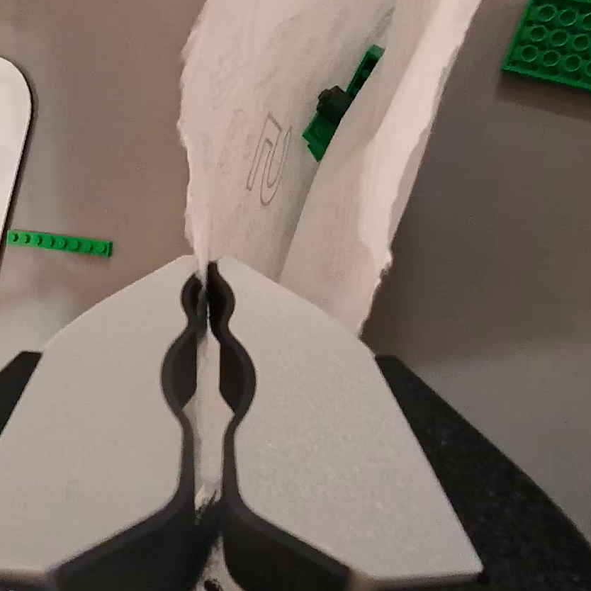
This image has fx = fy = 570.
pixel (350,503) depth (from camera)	7.3 centimetres.
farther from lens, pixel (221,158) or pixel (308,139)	Pixel (308,139).
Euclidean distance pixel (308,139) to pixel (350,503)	10.7 centimetres.
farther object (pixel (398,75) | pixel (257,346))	Pixel (398,75).
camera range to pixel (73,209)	29.3 centimetres.
